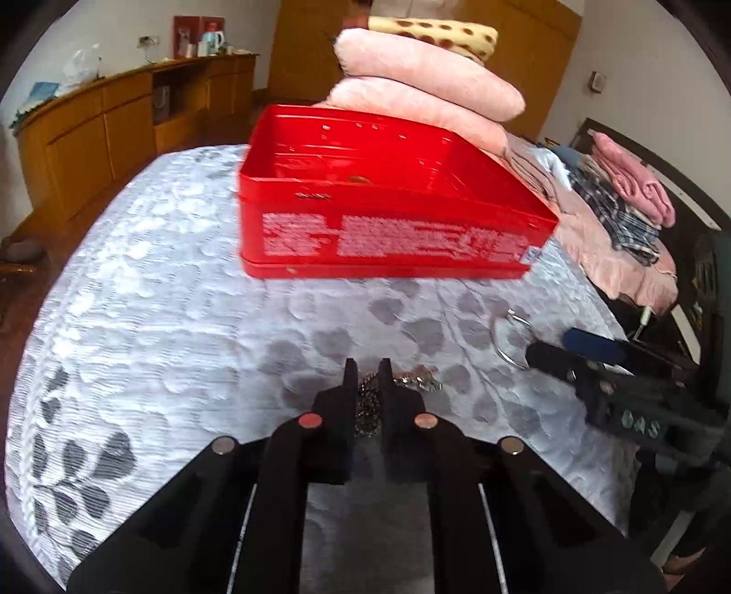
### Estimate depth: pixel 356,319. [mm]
168 mm

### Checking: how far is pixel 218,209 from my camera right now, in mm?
213 mm

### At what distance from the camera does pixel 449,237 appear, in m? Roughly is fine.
0.18 m

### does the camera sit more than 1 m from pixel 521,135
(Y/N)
Y

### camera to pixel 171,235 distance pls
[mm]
179 mm

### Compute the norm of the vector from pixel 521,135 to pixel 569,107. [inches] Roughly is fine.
32 in

